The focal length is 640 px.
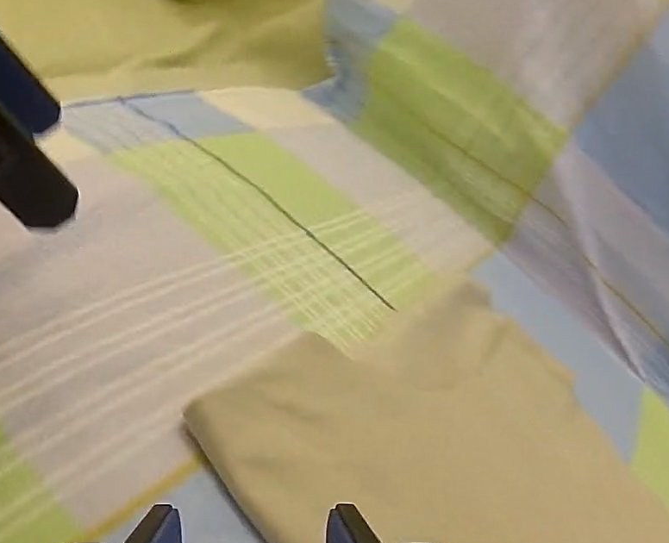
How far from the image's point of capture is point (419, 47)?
1.677 ft

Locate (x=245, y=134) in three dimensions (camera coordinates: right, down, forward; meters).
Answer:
(-0.061, -0.097, 0.446)

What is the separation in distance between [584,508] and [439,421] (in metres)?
0.103

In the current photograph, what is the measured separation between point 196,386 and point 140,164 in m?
0.163

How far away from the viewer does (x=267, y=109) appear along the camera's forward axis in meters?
0.506

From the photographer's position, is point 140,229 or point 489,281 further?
point 489,281

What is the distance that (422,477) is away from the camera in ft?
0.877

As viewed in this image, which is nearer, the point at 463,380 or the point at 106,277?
the point at 106,277

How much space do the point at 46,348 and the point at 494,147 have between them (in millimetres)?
395

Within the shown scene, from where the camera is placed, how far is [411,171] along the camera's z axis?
543 mm

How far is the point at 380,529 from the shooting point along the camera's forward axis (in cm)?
23.3

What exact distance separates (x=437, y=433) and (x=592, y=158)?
0.293m

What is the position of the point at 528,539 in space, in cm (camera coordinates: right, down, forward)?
(9.4, 12.1, 27.4)

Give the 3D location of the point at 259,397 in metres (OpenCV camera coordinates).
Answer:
(-0.030, 0.051, 0.255)

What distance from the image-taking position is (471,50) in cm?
49.5

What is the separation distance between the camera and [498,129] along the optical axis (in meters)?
0.502

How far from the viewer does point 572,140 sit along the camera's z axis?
48.0 cm

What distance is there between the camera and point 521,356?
1.309 feet

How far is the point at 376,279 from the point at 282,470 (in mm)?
165

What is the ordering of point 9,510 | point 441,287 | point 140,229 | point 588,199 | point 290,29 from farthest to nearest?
point 290,29, point 588,199, point 441,287, point 140,229, point 9,510

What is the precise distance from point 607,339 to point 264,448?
0.370 meters

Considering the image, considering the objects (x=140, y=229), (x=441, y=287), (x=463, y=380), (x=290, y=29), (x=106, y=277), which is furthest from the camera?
(x=290, y=29)
